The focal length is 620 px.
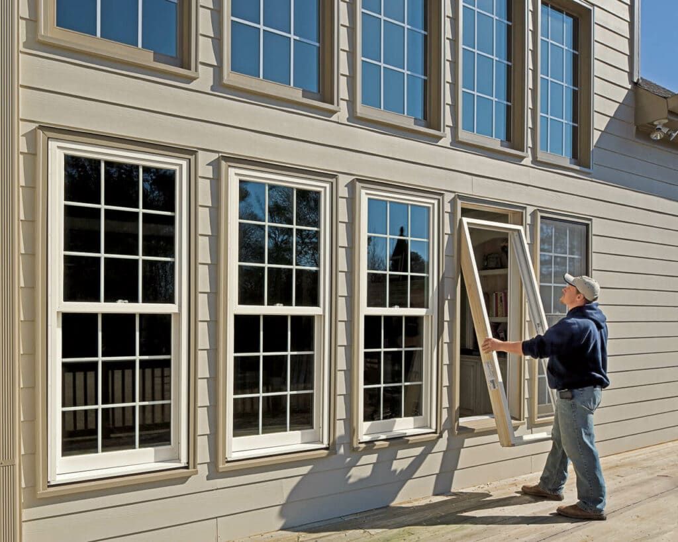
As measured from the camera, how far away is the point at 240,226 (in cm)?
410

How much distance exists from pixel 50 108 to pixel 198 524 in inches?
103

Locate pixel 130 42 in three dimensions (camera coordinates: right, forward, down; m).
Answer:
(-1.25, 3.72, -1.37)

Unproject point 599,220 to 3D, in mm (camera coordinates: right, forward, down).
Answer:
(2709, 6438, -523)

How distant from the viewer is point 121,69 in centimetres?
363

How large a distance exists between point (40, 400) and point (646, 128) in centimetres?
658

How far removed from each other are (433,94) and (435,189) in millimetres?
804

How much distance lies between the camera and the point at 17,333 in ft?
10.6

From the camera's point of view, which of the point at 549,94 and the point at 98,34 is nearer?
the point at 98,34

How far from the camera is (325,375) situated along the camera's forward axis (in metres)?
4.41

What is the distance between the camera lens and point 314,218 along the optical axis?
4418 mm

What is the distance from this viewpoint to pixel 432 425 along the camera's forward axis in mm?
5016

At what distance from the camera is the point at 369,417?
4.75 metres

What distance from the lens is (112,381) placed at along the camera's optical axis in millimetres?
3605

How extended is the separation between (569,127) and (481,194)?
66.8 inches

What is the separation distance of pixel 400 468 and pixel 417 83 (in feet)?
10.2

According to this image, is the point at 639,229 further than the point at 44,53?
Yes

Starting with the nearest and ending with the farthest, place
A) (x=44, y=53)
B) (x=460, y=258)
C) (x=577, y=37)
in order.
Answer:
(x=44, y=53) < (x=460, y=258) < (x=577, y=37)

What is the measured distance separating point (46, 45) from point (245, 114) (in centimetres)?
123

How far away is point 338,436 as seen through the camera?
4.48m

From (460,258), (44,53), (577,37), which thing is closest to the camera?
(44,53)

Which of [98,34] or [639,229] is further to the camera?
[639,229]

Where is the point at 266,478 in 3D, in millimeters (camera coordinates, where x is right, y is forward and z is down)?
(-483, 4121, 1384)
